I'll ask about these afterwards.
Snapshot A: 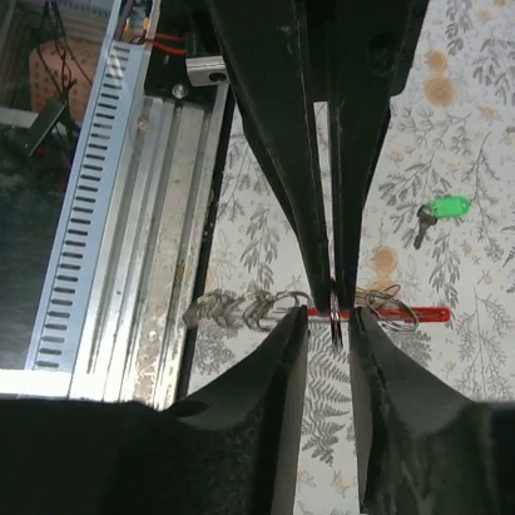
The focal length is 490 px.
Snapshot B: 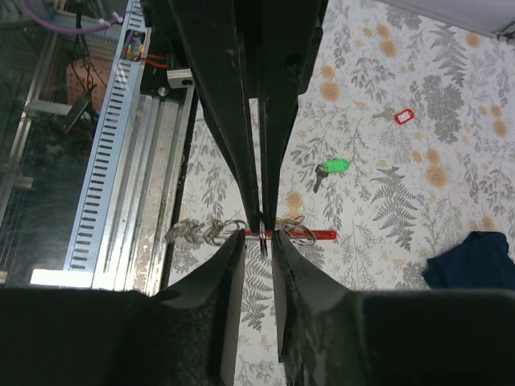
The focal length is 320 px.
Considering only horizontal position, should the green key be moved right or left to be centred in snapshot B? Left
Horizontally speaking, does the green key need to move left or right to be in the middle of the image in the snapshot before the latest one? Left
